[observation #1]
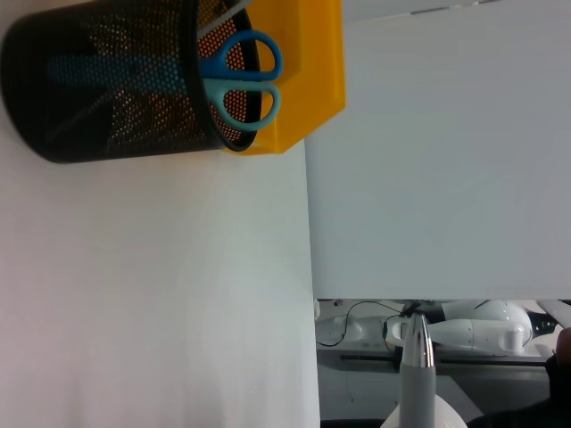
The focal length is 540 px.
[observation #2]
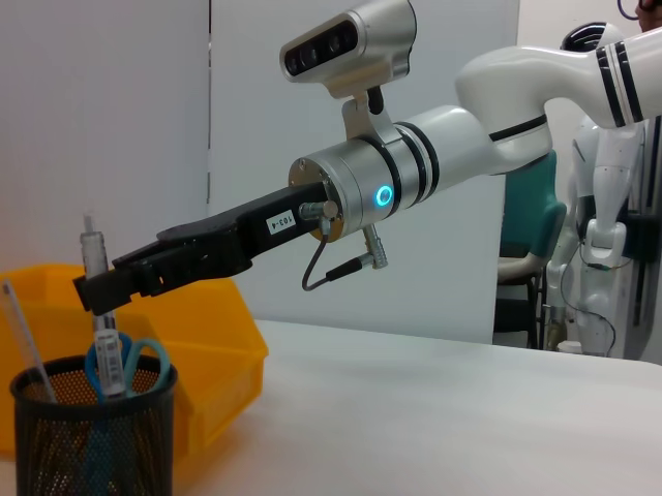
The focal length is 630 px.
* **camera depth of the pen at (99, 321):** 34.2 cm
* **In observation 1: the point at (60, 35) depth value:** 25.4 cm
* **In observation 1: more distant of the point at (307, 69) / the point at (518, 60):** The point at (518, 60)
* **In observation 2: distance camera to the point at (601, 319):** 170.1 cm
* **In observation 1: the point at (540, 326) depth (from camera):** 189.1 cm
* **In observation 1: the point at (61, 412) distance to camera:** 28.8 cm
